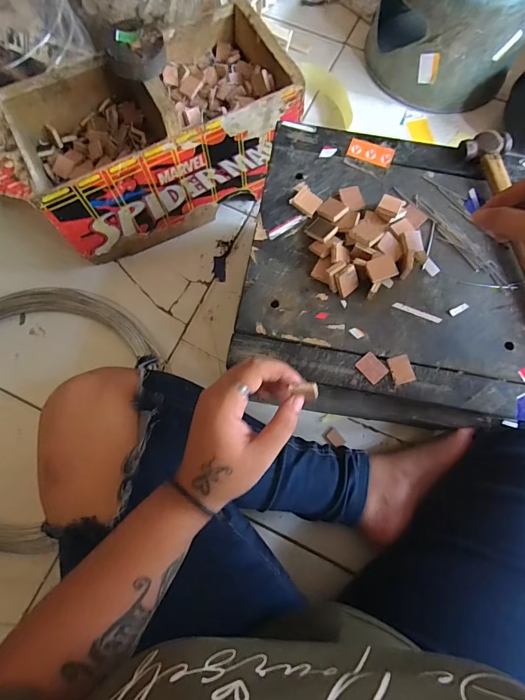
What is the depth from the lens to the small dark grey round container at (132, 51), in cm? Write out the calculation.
Opposite edges: (135, 20), (136, 81)
True span across the line of sight ~ 6.5 cm
Apparent span = sqrt((136 - 135)**2 + (81 - 20)**2) = 61 px
Focal length ~ 380 px
Depth = focal length * true span / apparent span = 380 * 6.5 / 61 = 40.5 cm
